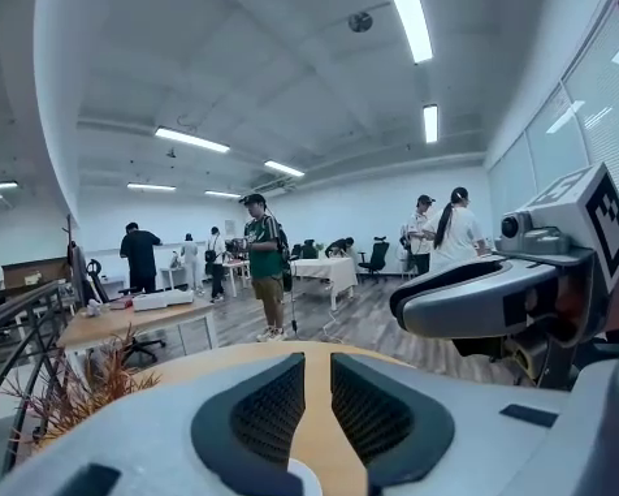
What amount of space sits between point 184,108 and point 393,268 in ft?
18.17

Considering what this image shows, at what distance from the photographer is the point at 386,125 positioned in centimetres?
388.8

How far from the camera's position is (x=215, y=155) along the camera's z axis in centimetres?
436.6

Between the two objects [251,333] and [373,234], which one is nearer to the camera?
[251,333]

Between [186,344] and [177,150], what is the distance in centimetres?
402.2

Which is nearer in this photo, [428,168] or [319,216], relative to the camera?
[428,168]

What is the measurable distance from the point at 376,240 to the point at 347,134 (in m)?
2.70

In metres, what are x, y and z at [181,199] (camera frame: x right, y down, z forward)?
(-4.014, -1.541, 5.509)

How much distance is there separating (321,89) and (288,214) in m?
4.14

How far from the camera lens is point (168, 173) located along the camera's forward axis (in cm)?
458.0

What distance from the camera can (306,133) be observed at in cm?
409.0

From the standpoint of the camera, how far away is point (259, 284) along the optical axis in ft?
6.73

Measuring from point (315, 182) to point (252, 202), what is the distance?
3.65 m

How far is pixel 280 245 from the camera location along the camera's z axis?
2.06 m

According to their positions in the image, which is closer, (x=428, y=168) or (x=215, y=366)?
(x=215, y=366)

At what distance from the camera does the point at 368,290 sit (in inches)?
153.06

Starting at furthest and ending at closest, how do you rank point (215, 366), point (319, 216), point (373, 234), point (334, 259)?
point (319, 216), point (373, 234), point (334, 259), point (215, 366)

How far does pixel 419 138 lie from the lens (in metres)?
3.74

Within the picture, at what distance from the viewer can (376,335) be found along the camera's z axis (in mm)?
2050

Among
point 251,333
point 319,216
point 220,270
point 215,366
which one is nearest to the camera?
point 215,366

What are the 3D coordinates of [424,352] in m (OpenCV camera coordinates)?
(1.084, 0.977, 1.542)

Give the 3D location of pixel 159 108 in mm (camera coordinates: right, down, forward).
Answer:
(-2444, -2291, 2384)

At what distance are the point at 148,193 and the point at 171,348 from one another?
4836 mm
